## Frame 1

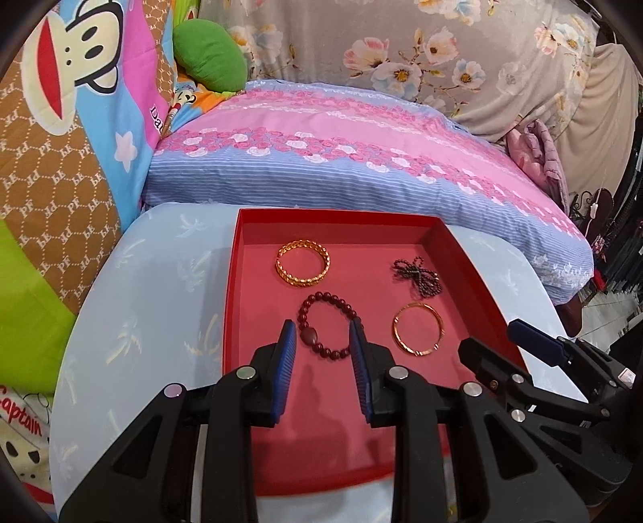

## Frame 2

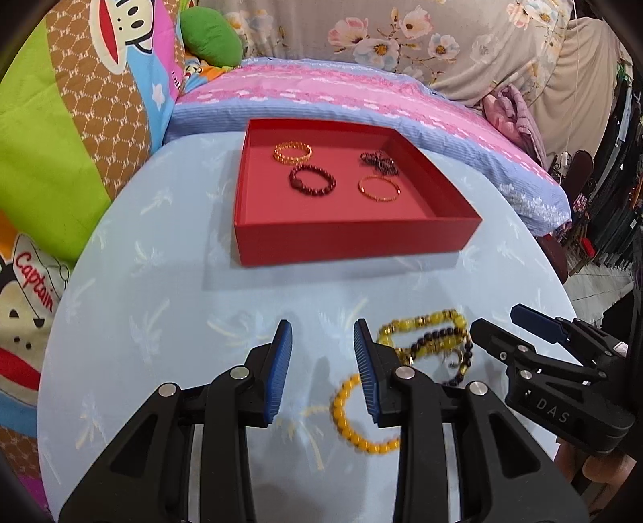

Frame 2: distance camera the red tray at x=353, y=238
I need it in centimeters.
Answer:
20.0 cm
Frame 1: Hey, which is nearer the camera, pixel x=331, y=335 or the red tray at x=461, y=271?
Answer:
pixel x=331, y=335
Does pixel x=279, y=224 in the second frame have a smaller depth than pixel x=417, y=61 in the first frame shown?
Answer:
yes
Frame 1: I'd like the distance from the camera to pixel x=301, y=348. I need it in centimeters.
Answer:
19.7 cm
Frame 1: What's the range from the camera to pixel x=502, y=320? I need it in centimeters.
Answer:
18.4 cm
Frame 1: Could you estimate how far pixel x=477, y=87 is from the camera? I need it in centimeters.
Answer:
74.8 cm
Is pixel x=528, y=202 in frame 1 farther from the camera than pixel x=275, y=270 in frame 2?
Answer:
yes
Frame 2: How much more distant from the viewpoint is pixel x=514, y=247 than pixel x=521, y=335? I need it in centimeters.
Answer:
9.2 cm
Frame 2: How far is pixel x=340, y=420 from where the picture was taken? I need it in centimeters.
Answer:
13.7 cm
